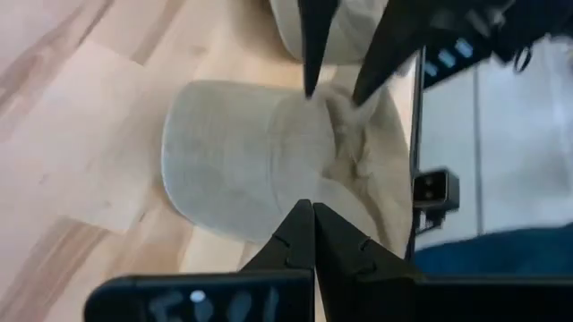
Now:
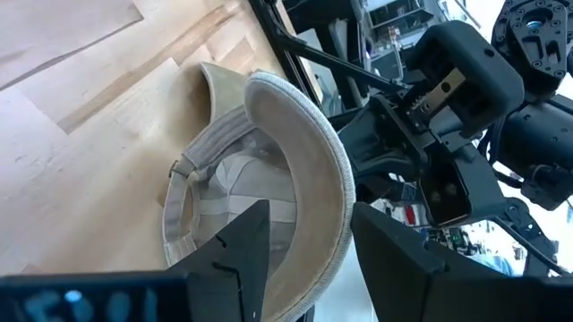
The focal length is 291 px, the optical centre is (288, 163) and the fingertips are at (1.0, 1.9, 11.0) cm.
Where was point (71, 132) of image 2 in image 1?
[146, 62]
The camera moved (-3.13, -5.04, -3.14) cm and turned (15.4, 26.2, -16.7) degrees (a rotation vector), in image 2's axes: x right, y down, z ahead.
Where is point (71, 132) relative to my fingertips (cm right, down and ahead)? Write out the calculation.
Same point in image 1: (146, 62)
Lens distortion: small
Without the rotation = (146, 62) rotated by (-15.4, -26.2, 16.7) degrees = (-14, 53)
Parallax in x = -14 - 71 = -85 px
Pixels from centre = -14 - 288 = -302 px
Depth = (focal length × move right - pixels from centre × move ahead) / parallax = (291 × (-3.13) - (-302) × (-3.14)) / (-85) = (-910.83 - 948.28) / (-85) = -1859.11 / (-85) = 21.9 cm
Right of the camera ≈ -16.6 cm
Down from the camera ≈ -2.3 cm
From the fingertips = (right, down, depth) - fingertips = (-16.6, -2.3, 21.9) - (1.0, 1.9, 11.0) = (-17.6, -4.2, 10.9) cm
Between the fingers? no
